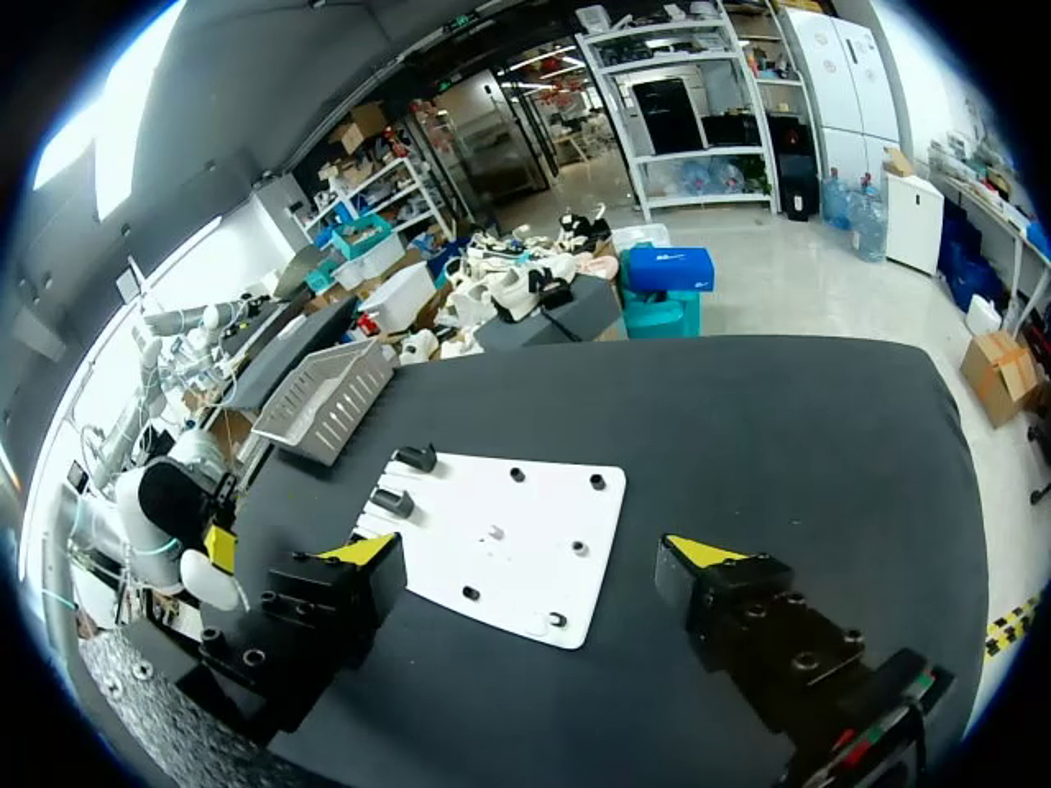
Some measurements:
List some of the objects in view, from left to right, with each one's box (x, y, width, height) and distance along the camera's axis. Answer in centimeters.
gray plastic basket: [251, 340, 141, 126]; 67.4 cm
white plastic board: [355, 453, 271, 195]; 27.9 cm
white plastic bin: [355, 233, 51, 46]; 236.9 cm
white plastic bin: [360, 263, 75, 70]; 166.4 cm
black plastic part: [369, 488, 45, 31]; 32.8 cm
black plastic part: [394, 443, 43, 30]; 36.8 cm

